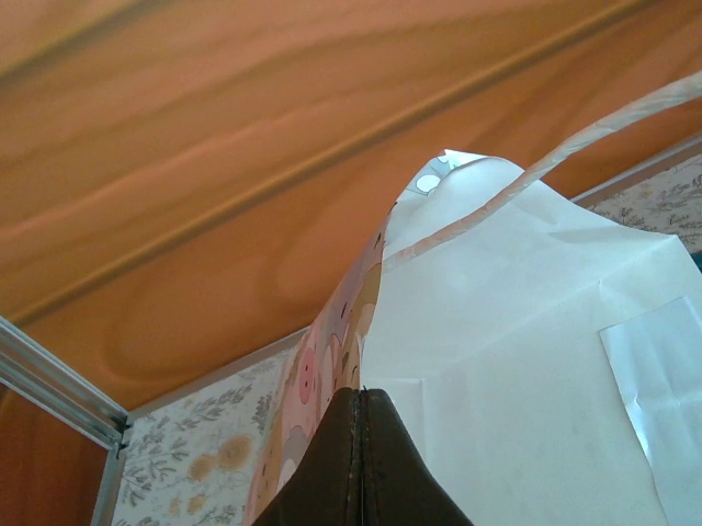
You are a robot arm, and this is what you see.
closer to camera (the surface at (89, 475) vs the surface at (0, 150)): surface at (0, 150)
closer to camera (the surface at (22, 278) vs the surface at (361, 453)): surface at (361, 453)
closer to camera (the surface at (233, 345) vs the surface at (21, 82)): surface at (21, 82)
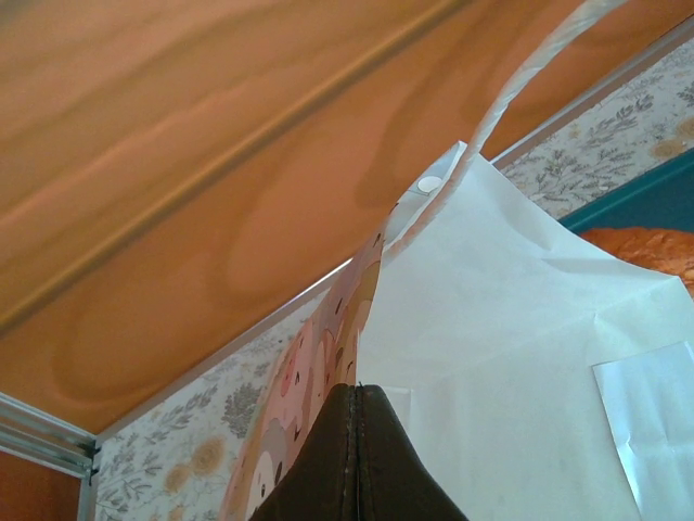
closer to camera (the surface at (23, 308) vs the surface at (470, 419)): surface at (470, 419)
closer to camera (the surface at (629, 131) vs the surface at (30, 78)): surface at (30, 78)
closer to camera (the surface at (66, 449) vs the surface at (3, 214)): surface at (3, 214)
